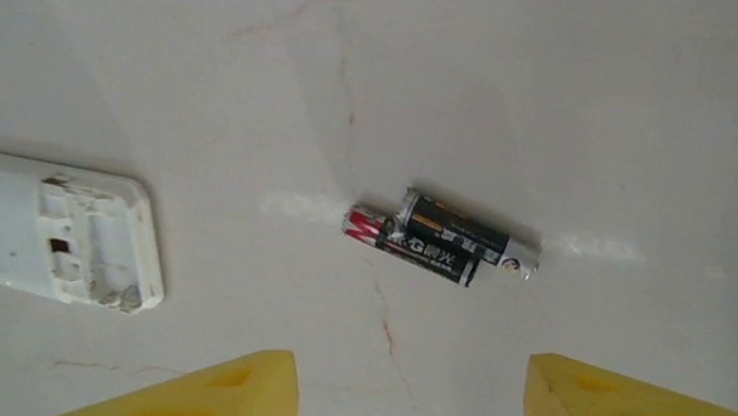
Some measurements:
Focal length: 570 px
Q: Compared with the jaws, is the face-down remote control at pixel (48, 243) on the left or the right?
A: Left.
Q: What forward distance along the approach axis separates the fingertips from the batteries at pixel (443, 235)? Roughly is fine. Spell it out.
A: Seven centimetres.
Q: How far must I translate sideways so my jaws align with the batteries at pixel (443, 235)? Roughly is fine. Spell it out.
A: Right by one centimetre.
Q: I need the approach-axis distance from the fingertips to the face-down remote control at pixel (48, 243). Roughly is fine. Spell it out.
A: Ten centimetres.
